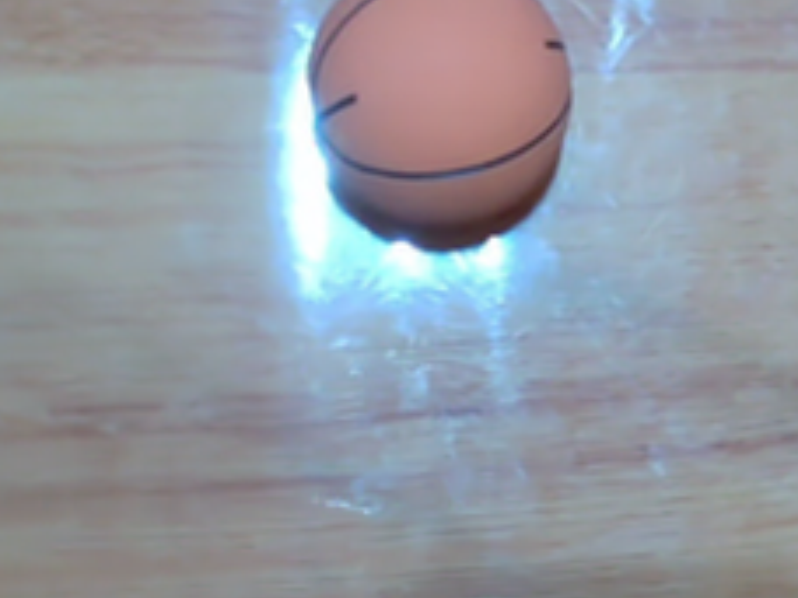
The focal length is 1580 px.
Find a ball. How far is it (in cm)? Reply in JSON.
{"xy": [439, 54], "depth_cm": 33.3}
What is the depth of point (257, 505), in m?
0.391
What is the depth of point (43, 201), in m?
0.389
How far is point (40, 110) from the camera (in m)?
0.388
